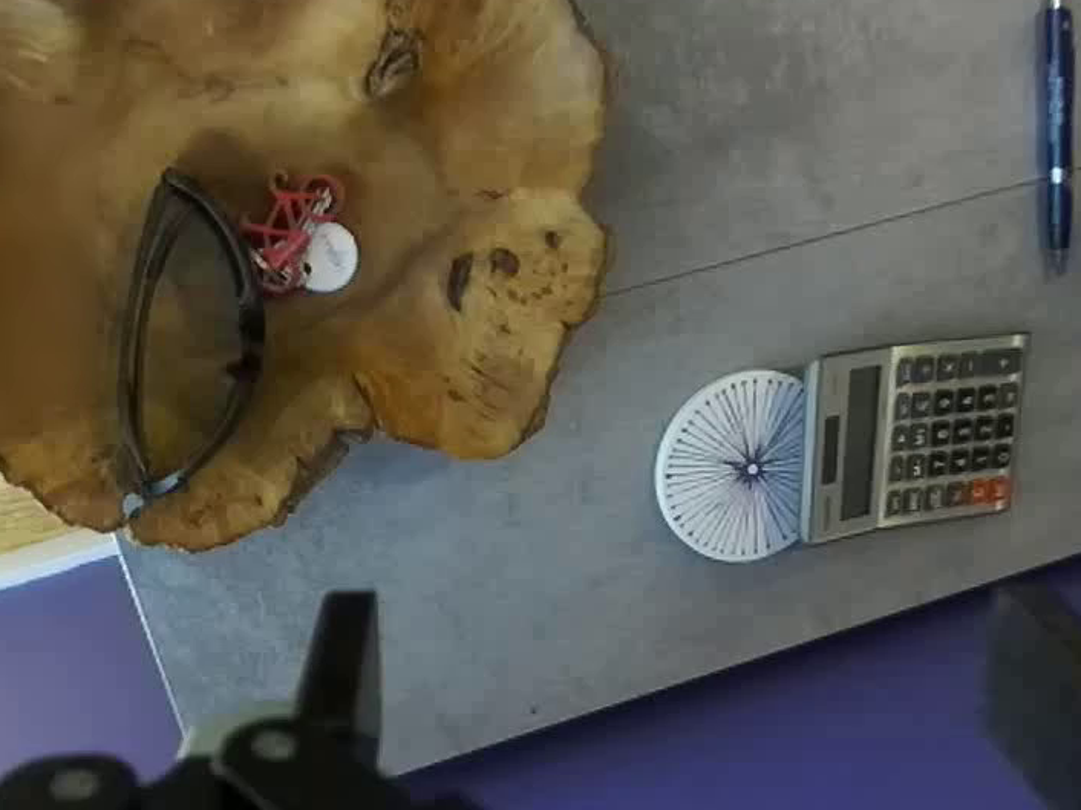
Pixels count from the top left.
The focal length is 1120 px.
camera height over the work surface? 53.0 centimeters.
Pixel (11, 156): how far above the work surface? 3.0 centimeters.
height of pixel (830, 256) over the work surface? 0.0 centimeters.
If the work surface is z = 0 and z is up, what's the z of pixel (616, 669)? 0.0 centimeters.
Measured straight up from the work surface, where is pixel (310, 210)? 1.7 centimeters.
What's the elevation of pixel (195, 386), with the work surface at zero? 3.3 centimeters.
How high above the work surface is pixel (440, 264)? 1.9 centimeters.
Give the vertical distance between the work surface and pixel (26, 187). 2.8 centimeters.
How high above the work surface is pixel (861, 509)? 1.8 centimeters.
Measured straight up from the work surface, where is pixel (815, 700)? 3.7 centimeters.
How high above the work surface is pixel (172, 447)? 4.5 centimeters.
